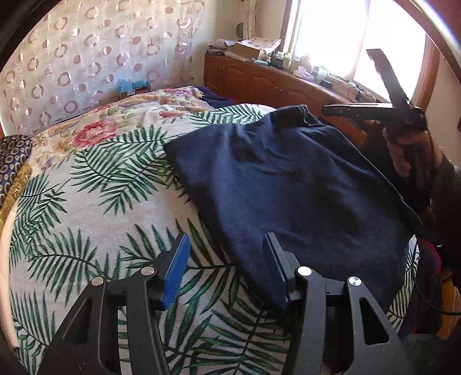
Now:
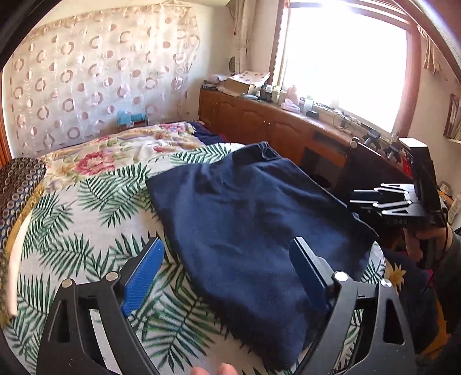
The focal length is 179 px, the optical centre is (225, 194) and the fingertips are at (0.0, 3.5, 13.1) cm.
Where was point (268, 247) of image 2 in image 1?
[334, 234]
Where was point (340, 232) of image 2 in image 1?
[391, 217]
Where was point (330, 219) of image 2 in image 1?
[382, 202]
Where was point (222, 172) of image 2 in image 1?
[264, 136]
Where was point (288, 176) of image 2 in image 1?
[338, 146]
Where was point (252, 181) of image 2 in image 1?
[301, 149]
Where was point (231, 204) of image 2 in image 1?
[282, 176]
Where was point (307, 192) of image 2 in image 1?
[359, 168]
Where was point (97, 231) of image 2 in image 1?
[100, 222]
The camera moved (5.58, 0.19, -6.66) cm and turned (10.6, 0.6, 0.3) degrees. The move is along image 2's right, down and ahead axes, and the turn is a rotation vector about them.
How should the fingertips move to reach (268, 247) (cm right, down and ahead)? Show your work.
Match in image 1: (334, 234)
Lens distortion: too large to triangulate
Estimated depth ≈ 20.5 cm
Right of the camera ≈ 5.1 cm
Down from the camera ≈ 6.3 cm
From the fingertips = (right, down, depth) − fingertips = (5.1, 6.3, 20.5) − (0.0, 3.5, 13.1) = (5.1, 2.8, 7.4) cm
Between the fingers? no
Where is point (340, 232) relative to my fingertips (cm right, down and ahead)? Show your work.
Match in image 1: (391, 217)
Lens distortion: too large to triangulate
Estimated depth ≈ 22.3 cm
Right of the camera ≈ 17.1 cm
Down from the camera ≈ 5.7 cm
From the fingertips = (right, down, depth) − fingertips = (17.1, 5.7, 22.3) − (0.0, 3.5, 13.1) = (17.1, 2.2, 9.2) cm
Between the fingers? no
